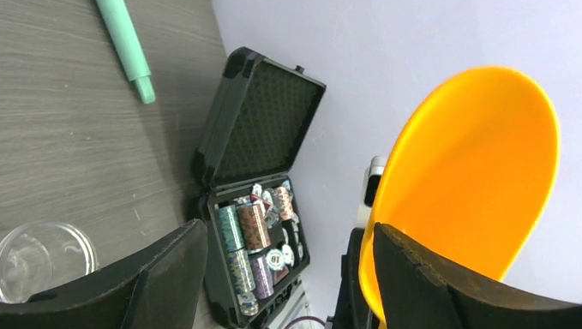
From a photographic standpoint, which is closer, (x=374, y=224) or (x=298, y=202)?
(x=374, y=224)

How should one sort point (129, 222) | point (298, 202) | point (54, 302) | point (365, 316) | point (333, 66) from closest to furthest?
point (54, 302) → point (365, 316) → point (129, 222) → point (333, 66) → point (298, 202)

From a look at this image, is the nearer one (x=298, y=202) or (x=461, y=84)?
(x=461, y=84)

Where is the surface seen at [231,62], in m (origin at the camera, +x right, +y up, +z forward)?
(-0.081, 0.138, 0.514)

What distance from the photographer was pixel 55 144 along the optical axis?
403 mm

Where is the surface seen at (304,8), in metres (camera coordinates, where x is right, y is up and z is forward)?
(0.029, 0.329, 0.795)

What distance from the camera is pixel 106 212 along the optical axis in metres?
0.442

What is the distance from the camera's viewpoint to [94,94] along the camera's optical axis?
470 millimetres

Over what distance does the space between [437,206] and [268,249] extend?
1.796 ft

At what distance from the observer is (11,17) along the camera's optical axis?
397 mm

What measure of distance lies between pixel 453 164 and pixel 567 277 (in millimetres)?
743

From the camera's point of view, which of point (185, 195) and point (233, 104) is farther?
point (185, 195)

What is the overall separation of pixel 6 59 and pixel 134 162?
17.8cm

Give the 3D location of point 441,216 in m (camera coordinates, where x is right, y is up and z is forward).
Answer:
(0.066, -0.023, 0.161)

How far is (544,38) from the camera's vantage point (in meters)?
0.654

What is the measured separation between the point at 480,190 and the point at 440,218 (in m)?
0.020

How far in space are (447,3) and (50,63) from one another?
657 millimetres

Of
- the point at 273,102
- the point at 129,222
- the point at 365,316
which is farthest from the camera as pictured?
the point at 273,102

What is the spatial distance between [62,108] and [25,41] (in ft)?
0.249

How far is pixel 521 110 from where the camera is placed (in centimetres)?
12.8

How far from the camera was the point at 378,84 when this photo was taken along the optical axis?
0.765 metres

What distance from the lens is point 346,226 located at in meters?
0.831

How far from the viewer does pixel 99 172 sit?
0.447m
